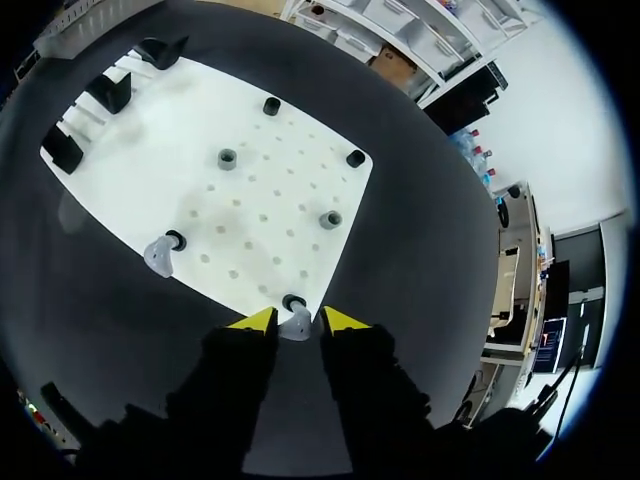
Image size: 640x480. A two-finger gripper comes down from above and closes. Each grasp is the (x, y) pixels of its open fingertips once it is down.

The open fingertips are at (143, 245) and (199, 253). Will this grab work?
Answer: Yes

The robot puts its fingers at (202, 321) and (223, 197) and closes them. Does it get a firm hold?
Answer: No

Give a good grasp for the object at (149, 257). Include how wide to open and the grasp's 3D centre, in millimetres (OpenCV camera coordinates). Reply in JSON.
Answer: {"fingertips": [[143, 244], [199, 260]], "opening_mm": 36, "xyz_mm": [-77, 11, 101]}

